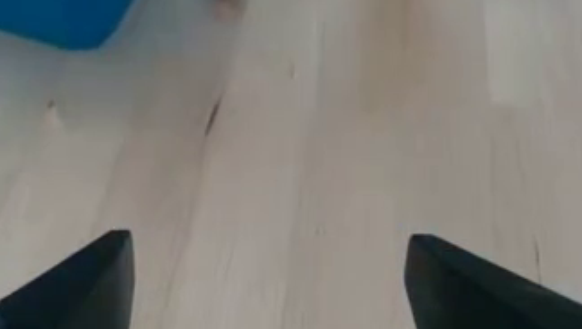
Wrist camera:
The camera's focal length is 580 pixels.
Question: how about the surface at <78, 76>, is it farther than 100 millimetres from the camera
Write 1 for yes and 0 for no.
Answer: 1

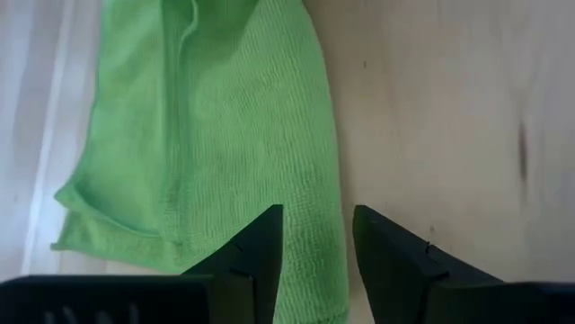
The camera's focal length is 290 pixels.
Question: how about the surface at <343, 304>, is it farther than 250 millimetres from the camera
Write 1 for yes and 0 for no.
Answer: 0

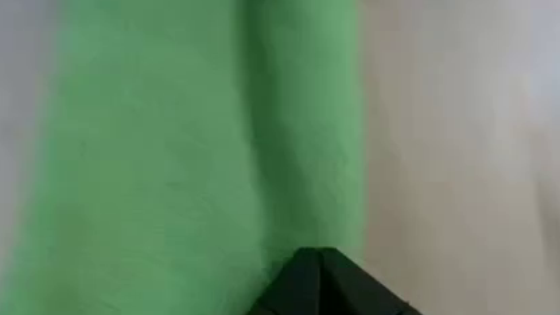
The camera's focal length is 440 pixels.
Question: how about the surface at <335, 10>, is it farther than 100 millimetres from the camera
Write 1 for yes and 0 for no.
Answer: 1

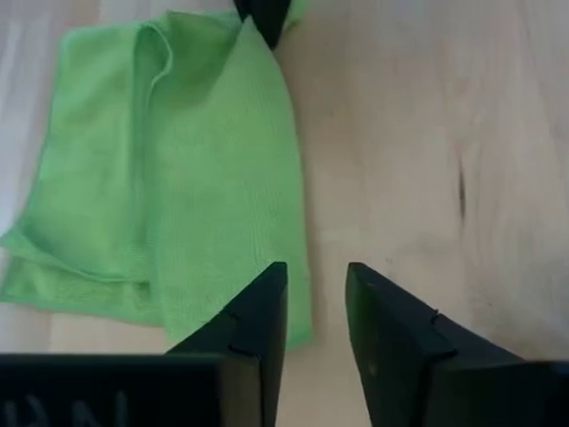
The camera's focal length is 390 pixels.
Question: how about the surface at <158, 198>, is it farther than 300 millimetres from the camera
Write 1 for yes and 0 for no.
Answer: 0

